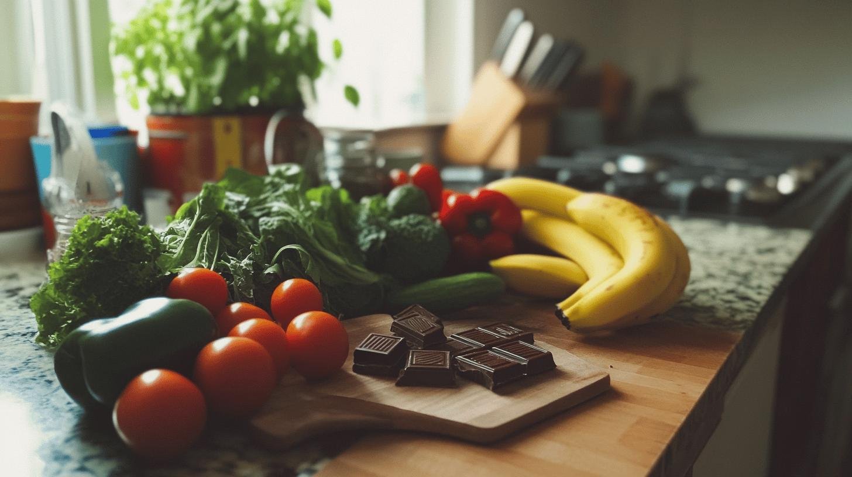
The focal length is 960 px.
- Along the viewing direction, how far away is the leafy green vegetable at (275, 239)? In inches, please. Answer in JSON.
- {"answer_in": 36.0}
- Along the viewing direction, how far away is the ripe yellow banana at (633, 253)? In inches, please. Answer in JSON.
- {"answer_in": 37.3}
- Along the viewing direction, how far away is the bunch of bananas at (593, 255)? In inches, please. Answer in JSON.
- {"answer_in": 40.3}
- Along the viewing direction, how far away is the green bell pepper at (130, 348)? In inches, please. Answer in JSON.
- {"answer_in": 27.9}
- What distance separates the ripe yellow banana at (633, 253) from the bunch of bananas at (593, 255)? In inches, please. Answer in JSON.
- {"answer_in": 3.1}
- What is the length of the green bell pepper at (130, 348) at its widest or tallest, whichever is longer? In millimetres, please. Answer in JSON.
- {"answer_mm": 124}
